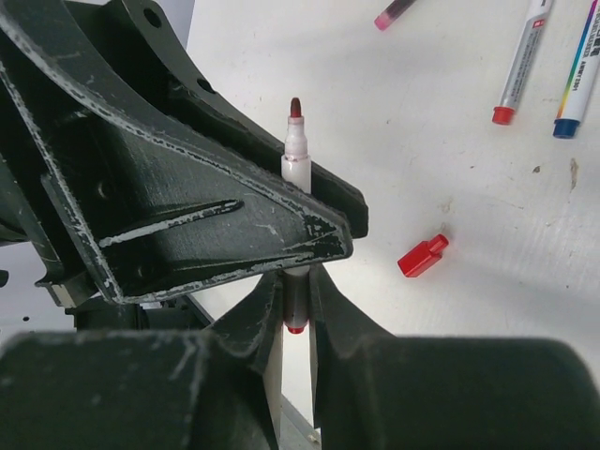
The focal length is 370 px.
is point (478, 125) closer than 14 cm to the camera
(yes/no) No
